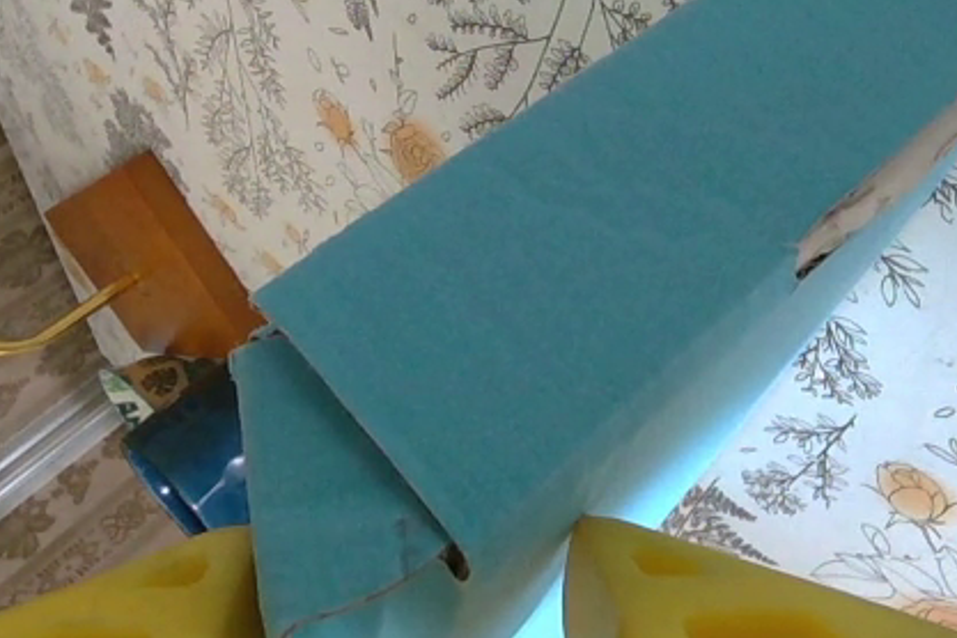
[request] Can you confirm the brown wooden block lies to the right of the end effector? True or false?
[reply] false
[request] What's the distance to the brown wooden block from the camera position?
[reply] Roughly 48.1cm from the viewpoint.
